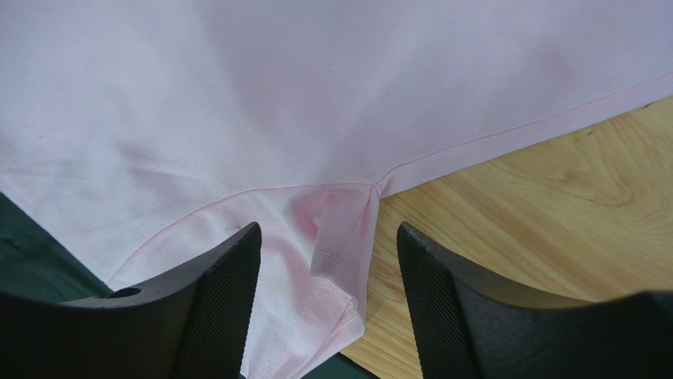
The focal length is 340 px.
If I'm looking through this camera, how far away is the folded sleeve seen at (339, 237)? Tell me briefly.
It's 18.0 cm away.

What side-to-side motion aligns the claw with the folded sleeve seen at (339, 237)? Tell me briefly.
Should be 0.5 cm to the right.

